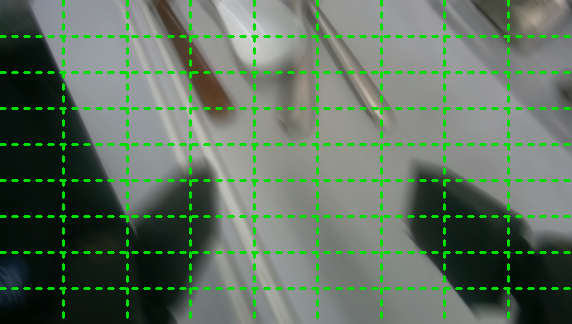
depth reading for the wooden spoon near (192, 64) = 18.6 centimetres.
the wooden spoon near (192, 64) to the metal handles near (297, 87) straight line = 6.9 centimetres.
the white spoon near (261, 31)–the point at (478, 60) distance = 14.3 centimetres.
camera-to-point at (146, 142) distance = 17.9 centimetres.
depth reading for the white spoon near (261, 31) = 18.4 centimetres.
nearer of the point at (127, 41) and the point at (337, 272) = The point at (337, 272).
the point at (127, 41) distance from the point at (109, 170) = 9.1 centimetres.
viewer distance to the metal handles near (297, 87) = 18.1 centimetres.
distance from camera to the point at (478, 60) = 19.1 centimetres.
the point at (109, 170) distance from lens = 17.5 centimetres.
